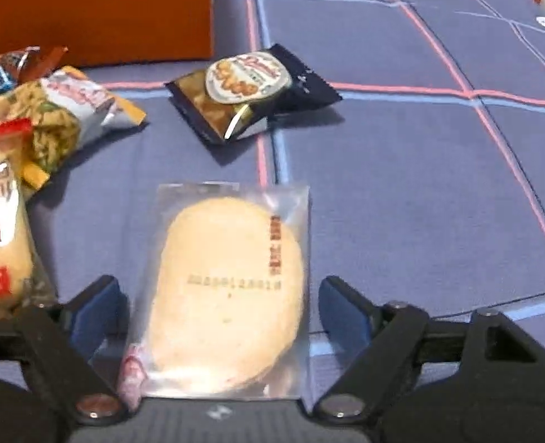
the dark cookie pack located at x=249, y=92 observed depth - 21.2 cm
Euclidean distance the round cracker located at x=227, y=287 to the dark cookie pack located at x=249, y=92 - 12.8 cm
the peanut bag located at x=54, y=120 camera distance - 18.1 cm
pixel x=106, y=53 z distance from camera - 25.3 cm
the round cracker located at x=227, y=287 z distance from camera - 11.8 cm
which farther pixel x=536, y=131 vs pixel x=97, y=134 - Pixel x=536, y=131
pixel x=252, y=42 minus pixel x=336, y=211 depth - 9.6 cm
